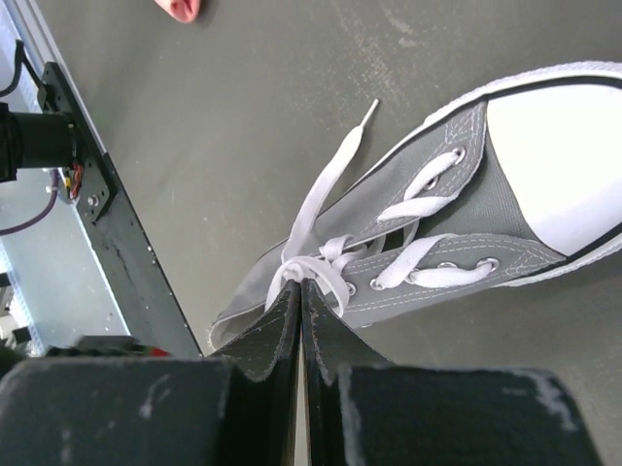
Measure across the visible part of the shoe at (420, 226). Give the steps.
Physical size ≈ 8.2 cm
Edges: (399, 142), (440, 301)
Size in pixels = √((440 − 399)² + (301 − 142)²) = 164 px
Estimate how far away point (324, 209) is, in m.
0.253
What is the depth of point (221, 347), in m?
0.243
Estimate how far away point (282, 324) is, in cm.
9.8
